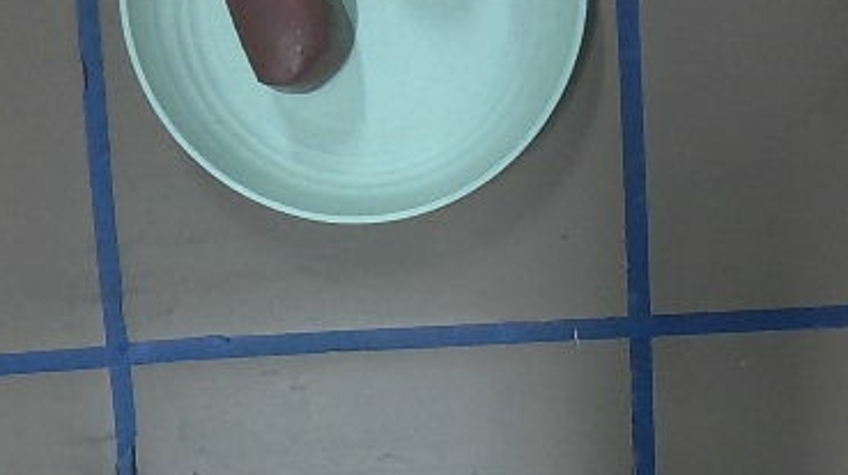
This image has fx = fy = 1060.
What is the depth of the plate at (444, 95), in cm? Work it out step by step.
True size ≈ 19.7 cm
Opposite edges: (125, 32), (584, 32)
Size in pixels = 584 - 125 = 459 px
Distance from the camera = focal length × true size / size in pixels = 1060 × 19.7 / 459 = 45.5 cm
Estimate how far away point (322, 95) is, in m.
0.476
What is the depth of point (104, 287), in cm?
49.2
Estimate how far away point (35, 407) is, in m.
0.498
